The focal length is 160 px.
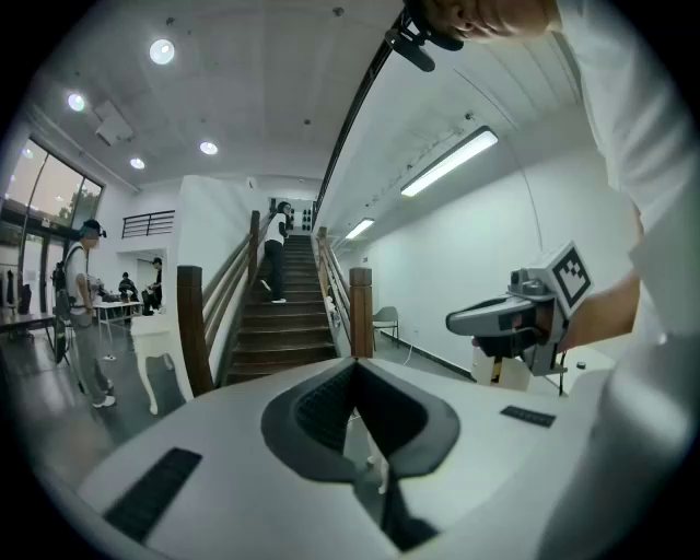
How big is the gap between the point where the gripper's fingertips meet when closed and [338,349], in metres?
1.87

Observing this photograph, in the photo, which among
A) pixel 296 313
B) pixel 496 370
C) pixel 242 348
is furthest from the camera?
pixel 296 313

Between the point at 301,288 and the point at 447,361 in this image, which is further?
the point at 301,288

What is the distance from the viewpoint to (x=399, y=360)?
2.38 m

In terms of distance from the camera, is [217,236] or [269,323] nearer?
[217,236]

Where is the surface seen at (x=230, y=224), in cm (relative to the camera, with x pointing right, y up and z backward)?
(-170.1, 77.1, -190.1)

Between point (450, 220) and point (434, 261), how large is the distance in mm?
612

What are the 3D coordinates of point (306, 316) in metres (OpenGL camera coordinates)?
(-0.643, -0.495, -2.185)

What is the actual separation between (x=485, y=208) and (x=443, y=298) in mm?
1226

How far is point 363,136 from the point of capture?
1180 millimetres

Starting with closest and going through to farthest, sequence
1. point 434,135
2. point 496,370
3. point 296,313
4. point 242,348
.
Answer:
1. point 496,370
2. point 434,135
3. point 242,348
4. point 296,313

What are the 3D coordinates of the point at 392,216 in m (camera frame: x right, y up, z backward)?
(0.786, 1.330, -3.216)

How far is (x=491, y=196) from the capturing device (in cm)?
129.2

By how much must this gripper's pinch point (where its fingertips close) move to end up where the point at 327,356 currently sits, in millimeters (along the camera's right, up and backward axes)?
(-315, -834, -1714)

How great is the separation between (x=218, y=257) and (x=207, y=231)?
0.39 meters

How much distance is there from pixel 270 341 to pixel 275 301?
709 millimetres

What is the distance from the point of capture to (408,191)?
5.882 feet

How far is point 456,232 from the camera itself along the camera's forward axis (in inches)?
70.65

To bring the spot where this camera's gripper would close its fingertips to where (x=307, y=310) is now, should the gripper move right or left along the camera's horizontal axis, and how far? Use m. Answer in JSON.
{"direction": "left", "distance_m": 0.684}

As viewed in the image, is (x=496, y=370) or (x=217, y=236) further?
(x=217, y=236)

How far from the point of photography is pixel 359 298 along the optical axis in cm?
133.5

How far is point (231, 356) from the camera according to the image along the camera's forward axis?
146.2cm

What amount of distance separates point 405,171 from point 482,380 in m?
2.35

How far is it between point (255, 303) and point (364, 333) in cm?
175.0

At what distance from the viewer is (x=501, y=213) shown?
48.33 inches

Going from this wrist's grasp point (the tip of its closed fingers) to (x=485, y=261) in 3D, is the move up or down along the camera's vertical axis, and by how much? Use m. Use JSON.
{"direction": "up", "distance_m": 0.250}

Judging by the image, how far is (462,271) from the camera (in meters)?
1.77
